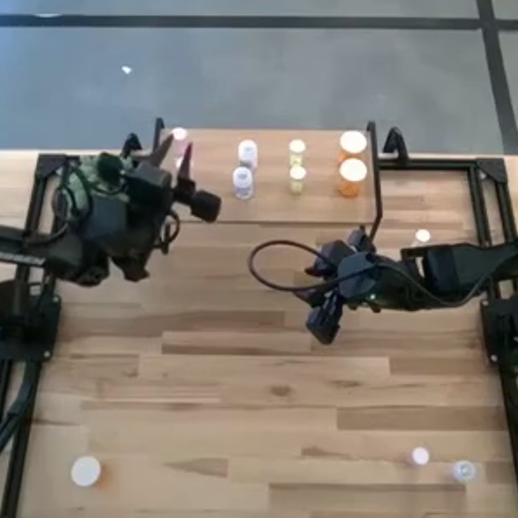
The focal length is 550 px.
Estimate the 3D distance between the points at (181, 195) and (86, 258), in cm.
16.3
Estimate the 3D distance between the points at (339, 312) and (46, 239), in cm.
43.4
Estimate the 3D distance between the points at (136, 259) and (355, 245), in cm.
32.6
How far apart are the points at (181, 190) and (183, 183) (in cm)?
1.1
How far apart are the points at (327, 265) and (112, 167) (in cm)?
33.8
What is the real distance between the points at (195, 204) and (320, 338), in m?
0.27
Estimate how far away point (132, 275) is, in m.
0.81
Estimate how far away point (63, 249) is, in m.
0.77
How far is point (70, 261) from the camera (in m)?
0.77
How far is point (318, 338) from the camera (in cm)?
80.4
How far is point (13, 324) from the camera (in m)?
0.91
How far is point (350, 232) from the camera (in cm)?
86.2
